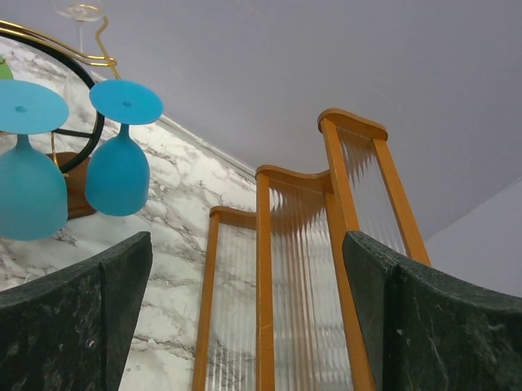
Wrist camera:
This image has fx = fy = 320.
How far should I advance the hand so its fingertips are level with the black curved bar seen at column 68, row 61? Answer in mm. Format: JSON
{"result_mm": 282}
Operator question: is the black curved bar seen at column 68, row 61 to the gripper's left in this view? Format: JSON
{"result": true}
